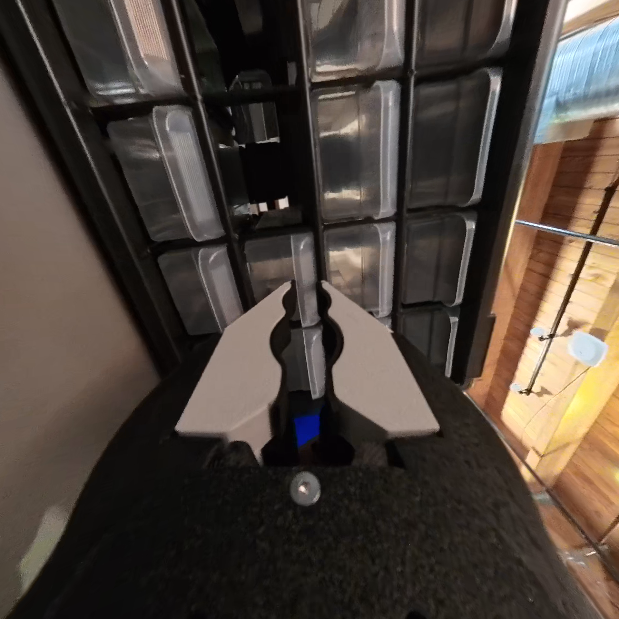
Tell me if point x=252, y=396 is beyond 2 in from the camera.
yes
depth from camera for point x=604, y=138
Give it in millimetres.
2182 mm
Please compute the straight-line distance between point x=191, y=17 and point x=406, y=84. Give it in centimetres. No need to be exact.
11 cm
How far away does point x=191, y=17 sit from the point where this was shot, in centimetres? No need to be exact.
12 cm
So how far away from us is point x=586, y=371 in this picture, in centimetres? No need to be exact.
224 cm
